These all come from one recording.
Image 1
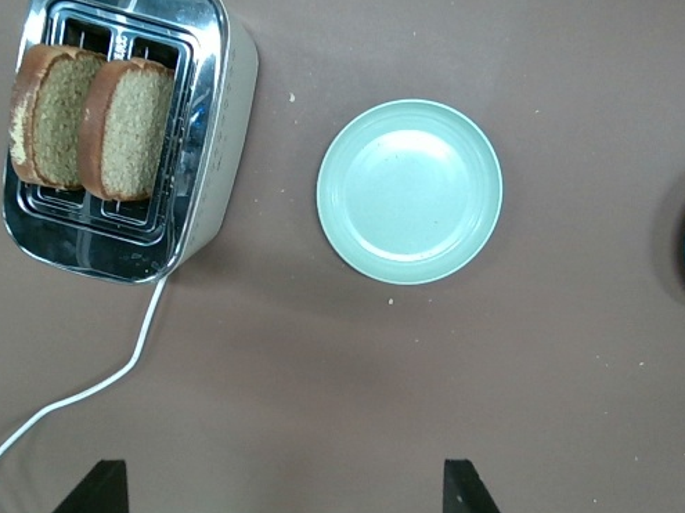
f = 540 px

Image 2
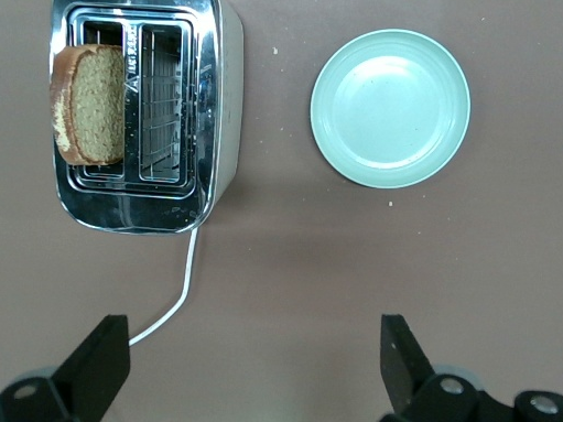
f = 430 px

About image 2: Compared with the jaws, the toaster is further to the left in the image.
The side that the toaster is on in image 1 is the left.
